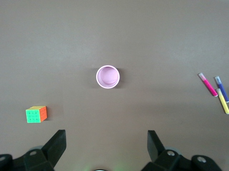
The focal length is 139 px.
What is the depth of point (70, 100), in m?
0.644
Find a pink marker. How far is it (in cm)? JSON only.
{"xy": [207, 84], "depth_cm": 62.0}
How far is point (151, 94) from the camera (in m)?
0.636
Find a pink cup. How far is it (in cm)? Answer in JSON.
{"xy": [108, 76], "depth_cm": 61.8}
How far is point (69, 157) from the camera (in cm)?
68.7
